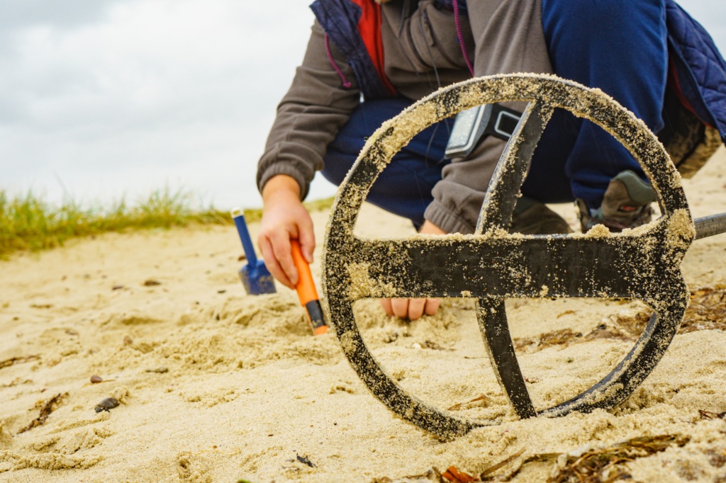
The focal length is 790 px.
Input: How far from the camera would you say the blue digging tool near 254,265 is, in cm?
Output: 170.4 cm
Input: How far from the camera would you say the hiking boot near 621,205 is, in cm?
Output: 139.0 cm
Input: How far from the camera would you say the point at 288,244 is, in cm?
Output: 138.7 cm
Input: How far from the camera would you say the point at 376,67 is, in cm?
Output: 153.1 cm
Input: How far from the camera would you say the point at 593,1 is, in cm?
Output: 127.0 cm
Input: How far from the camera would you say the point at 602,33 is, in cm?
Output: 127.1 cm
